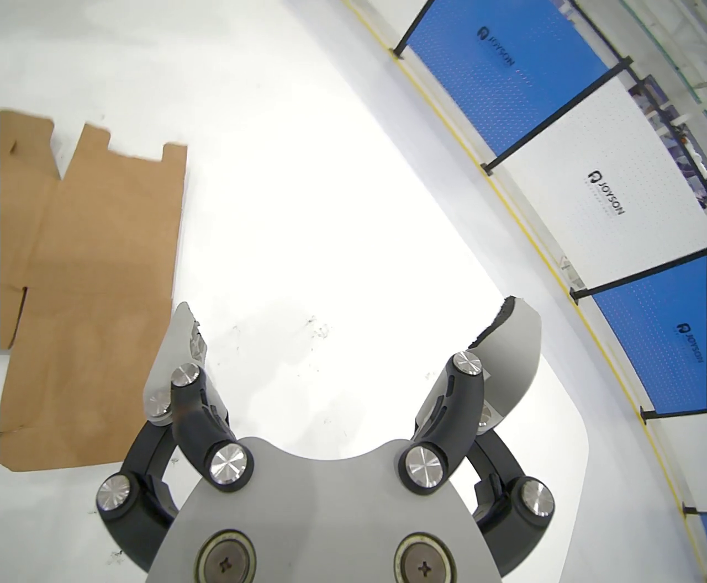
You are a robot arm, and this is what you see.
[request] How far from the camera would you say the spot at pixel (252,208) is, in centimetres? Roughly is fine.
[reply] 26 cm.
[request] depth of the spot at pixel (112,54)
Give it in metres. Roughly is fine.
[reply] 0.26 m.
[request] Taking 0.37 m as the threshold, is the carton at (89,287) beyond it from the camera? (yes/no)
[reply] No.
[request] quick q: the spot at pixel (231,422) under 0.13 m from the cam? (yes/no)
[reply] No.
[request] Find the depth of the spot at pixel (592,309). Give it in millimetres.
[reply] 2315 mm.
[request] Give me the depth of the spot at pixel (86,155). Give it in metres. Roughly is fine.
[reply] 0.21 m.
